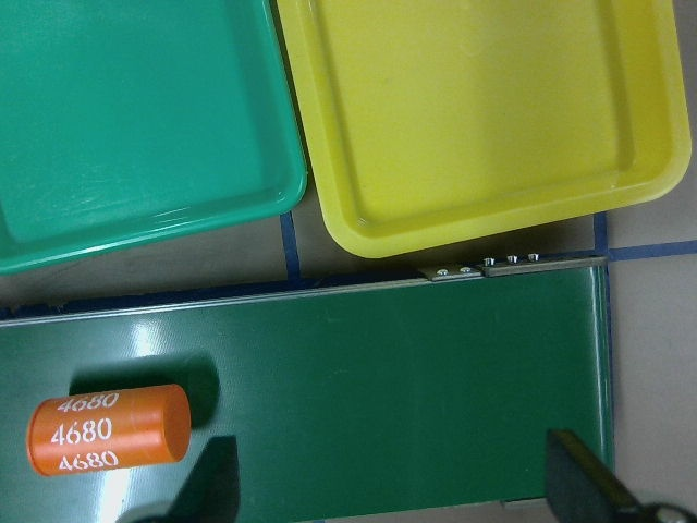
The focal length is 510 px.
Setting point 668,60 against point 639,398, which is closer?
point 668,60

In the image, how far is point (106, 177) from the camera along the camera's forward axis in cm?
37.4

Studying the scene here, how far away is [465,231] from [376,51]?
146 millimetres

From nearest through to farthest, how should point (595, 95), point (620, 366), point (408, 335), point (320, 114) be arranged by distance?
point (408, 335)
point (320, 114)
point (595, 95)
point (620, 366)

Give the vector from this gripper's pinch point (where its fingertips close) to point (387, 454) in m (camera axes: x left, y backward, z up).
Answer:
(-0.012, -0.169, -0.068)

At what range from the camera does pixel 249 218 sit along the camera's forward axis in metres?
0.36

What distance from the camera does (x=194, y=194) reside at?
37.6cm

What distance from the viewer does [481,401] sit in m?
0.33

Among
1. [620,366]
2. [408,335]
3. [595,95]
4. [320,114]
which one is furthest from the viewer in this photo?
[620,366]

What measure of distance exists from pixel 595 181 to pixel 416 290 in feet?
0.54

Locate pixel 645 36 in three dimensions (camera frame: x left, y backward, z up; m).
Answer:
(-0.203, -0.347, 0.155)

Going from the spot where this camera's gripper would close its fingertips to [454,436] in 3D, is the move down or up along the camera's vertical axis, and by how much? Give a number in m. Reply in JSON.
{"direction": "down", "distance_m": 0.056}

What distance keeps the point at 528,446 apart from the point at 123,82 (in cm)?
37.8

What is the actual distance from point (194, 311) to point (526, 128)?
0.27 meters

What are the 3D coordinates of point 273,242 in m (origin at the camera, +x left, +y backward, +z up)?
(0.058, -0.382, 0.015)

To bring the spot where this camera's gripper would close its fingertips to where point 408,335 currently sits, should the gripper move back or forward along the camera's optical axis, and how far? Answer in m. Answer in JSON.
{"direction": "forward", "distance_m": 0.162}

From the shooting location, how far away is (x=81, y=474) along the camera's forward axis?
33.3cm

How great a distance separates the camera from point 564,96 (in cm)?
37.3

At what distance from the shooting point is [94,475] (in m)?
0.33

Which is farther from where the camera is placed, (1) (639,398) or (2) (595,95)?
(1) (639,398)

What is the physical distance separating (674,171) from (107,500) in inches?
17.55

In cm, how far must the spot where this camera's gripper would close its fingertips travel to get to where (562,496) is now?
5.2

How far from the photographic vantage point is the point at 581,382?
32.7 centimetres

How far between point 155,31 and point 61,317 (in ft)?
0.69

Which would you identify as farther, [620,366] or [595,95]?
[620,366]

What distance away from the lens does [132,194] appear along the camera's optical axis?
0.38 metres

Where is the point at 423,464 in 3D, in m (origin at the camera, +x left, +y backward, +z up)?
(-0.047, -0.330, -0.132)
